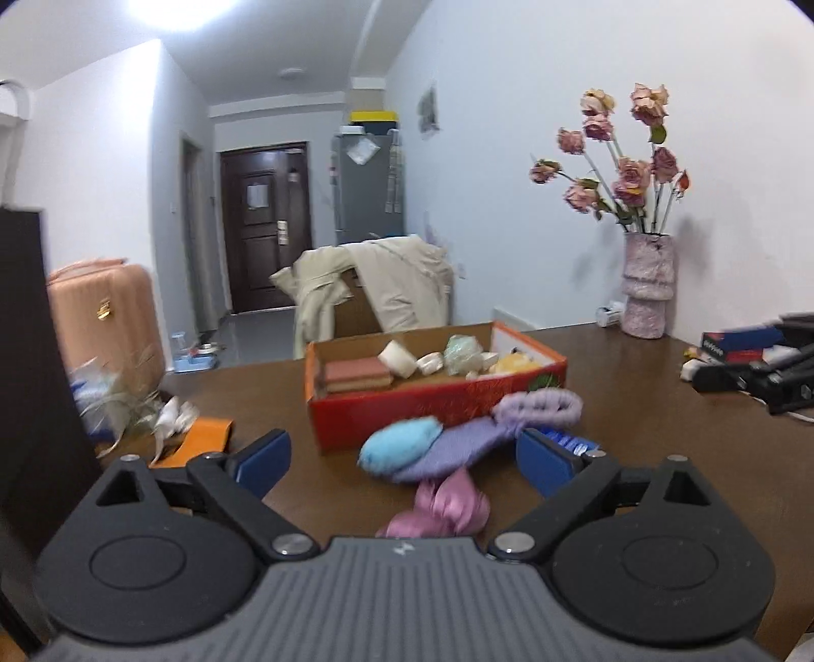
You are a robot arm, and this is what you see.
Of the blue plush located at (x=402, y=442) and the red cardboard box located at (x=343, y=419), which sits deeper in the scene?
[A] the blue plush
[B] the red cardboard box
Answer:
B
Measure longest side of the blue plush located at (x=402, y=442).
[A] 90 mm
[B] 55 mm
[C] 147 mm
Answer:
A
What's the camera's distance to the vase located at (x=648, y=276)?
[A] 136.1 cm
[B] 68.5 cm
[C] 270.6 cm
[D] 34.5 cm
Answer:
B
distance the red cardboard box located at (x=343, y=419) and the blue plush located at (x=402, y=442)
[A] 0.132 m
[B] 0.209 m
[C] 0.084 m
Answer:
C
